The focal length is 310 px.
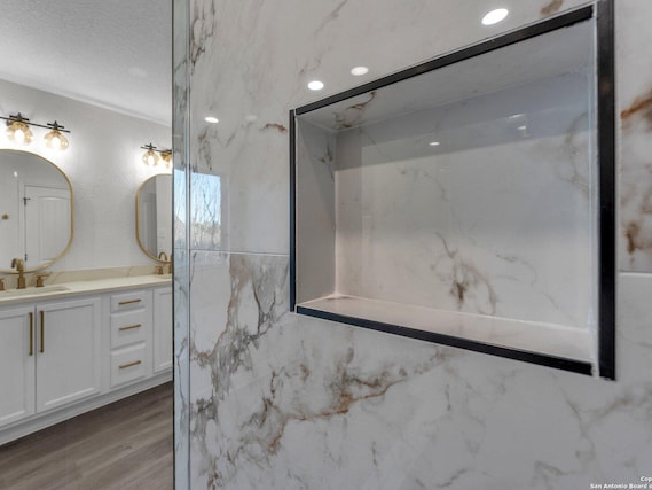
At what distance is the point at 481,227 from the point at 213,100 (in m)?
0.75

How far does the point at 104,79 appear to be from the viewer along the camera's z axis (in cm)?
222

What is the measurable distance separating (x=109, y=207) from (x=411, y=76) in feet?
10.0

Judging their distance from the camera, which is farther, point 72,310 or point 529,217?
point 72,310

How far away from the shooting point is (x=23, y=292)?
214 centimetres

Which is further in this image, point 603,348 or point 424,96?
point 424,96

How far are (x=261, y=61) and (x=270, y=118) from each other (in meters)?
0.14

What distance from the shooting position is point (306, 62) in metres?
0.63

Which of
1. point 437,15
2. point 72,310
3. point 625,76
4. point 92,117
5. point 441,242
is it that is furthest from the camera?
point 92,117

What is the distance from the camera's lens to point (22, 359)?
6.18 feet

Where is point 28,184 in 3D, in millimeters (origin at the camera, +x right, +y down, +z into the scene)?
(-2234, -455, 2317)

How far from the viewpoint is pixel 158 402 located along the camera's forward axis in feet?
7.89

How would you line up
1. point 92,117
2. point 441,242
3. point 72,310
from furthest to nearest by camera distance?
1. point 92,117
2. point 72,310
3. point 441,242

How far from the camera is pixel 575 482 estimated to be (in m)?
0.38

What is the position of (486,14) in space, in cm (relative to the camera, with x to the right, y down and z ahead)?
(21, -31, 42)

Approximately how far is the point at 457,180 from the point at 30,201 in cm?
303

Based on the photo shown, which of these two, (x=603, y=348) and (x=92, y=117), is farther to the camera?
(x=92, y=117)

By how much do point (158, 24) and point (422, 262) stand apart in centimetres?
193

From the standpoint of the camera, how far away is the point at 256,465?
28.8 inches

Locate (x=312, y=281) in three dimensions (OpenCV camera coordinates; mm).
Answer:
(-29, 77, 659)

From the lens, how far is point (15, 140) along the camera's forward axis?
2.26 metres

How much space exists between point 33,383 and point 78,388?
0.26 meters

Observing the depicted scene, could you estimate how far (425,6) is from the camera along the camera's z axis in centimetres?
47
